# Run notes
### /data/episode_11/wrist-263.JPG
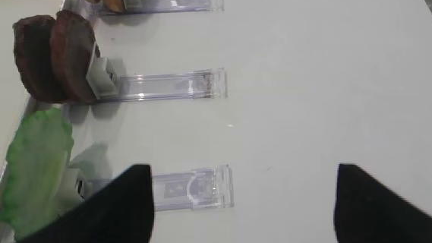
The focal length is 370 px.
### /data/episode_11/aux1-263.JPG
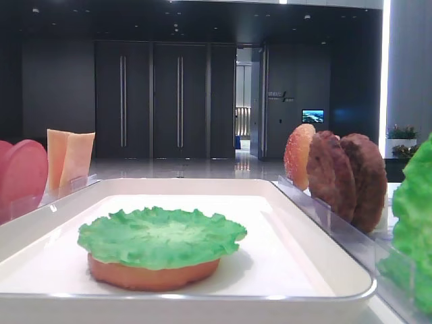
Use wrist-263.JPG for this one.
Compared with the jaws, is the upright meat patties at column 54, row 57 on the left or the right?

Left.

